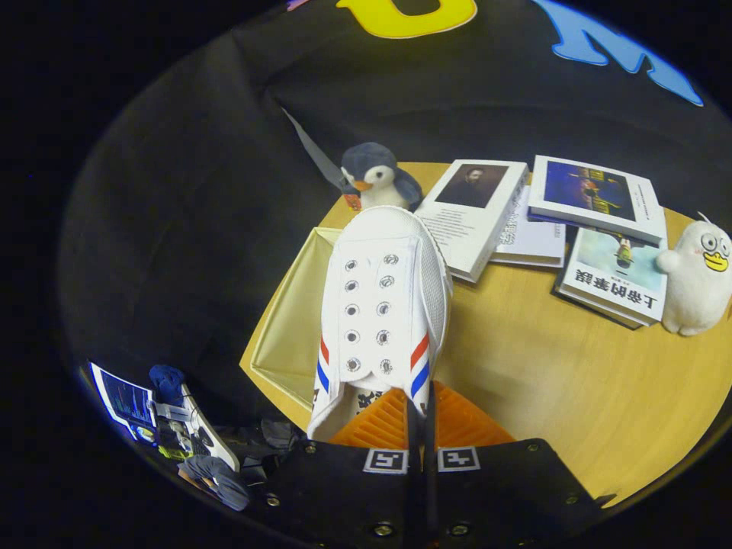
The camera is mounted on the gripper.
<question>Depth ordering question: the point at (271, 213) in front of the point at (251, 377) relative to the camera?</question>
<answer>No</answer>
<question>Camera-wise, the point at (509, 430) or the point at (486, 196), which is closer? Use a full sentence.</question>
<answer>Depth-wise, of the point at (509, 430) and the point at (486, 196), the nearer is the point at (509, 430).</answer>
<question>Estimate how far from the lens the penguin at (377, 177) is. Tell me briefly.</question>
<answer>The depth of the penguin at (377, 177) is 40.6 cm.</answer>
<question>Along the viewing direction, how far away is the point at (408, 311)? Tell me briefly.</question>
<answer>The scene depth at the point at (408, 311) is 13.1 cm.</answer>
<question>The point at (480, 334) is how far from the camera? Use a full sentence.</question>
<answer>Measured from the camera, the point at (480, 334) is 35.2 cm away.</answer>
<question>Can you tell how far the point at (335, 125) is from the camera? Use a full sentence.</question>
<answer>The estimated depth of the point at (335, 125) from the camera is 77.3 cm.</answer>
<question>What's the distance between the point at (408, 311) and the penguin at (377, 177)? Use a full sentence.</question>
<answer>The direct distance between the point at (408, 311) and the penguin at (377, 177) works out to 35.0 cm.</answer>
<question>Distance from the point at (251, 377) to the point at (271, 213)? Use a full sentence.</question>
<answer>The vector from the point at (271, 213) to the point at (251, 377) has a length of 75.5 cm.</answer>
